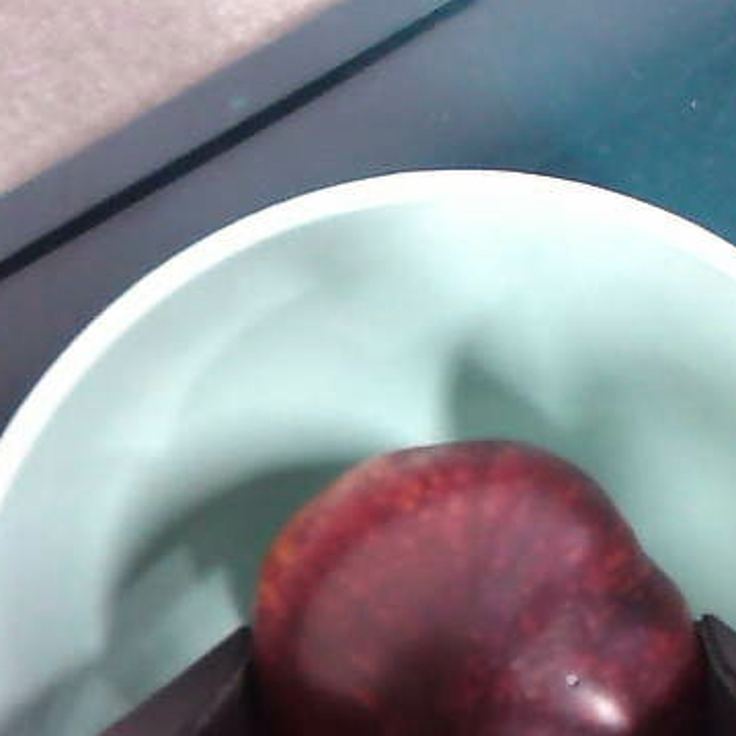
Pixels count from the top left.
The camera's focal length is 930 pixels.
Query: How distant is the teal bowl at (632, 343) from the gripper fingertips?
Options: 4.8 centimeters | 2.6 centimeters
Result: 4.8 centimeters
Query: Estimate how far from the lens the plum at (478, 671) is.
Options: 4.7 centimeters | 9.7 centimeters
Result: 9.7 centimeters
